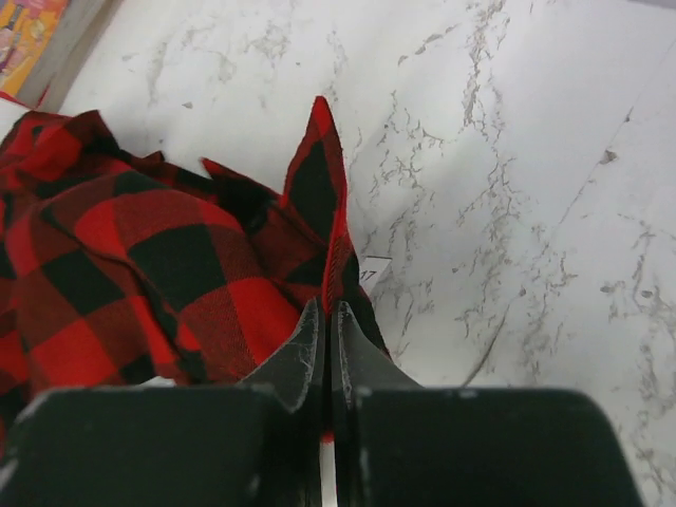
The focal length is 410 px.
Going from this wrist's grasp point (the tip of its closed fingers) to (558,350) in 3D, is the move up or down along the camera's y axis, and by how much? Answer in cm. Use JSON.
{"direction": "down", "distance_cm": 2.7}

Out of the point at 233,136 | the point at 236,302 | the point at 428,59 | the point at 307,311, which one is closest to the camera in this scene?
the point at 307,311

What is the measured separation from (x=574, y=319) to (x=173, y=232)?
0.199 meters

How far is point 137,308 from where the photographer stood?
23.4 centimetres

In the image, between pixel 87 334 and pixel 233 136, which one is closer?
pixel 87 334

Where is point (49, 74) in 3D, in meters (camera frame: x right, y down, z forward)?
(-0.282, -0.177, 0.401)

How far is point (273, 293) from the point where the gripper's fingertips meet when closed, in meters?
0.044

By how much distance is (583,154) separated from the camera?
0.220 m

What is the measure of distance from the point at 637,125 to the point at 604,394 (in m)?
0.139

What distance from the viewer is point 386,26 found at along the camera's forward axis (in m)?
0.288

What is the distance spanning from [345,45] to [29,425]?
0.314 m

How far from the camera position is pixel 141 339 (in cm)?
24.6

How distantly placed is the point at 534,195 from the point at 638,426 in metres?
0.120

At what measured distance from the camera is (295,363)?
0.089m

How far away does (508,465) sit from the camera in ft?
0.099

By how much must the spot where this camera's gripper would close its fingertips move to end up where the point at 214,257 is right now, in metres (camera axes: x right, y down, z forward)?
(-0.053, -0.020, 0.038)

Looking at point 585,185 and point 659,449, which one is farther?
point 585,185

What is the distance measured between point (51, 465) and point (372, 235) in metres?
0.231

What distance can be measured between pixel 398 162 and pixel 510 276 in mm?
97

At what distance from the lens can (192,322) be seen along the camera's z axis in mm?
179

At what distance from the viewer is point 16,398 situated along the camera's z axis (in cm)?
27.7

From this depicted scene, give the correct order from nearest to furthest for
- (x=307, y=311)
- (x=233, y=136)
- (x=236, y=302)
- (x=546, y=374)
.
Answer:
(x=307, y=311) → (x=236, y=302) → (x=546, y=374) → (x=233, y=136)

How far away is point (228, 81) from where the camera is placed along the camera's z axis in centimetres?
33.4

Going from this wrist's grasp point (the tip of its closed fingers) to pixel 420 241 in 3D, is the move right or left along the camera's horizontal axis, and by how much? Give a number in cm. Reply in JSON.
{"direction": "right", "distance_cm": 5.2}

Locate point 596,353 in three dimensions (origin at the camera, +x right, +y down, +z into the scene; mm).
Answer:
(125, 48, 197)

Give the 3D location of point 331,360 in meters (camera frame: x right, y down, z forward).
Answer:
(-0.001, 0.024, 0.095)

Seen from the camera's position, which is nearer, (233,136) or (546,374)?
(546,374)
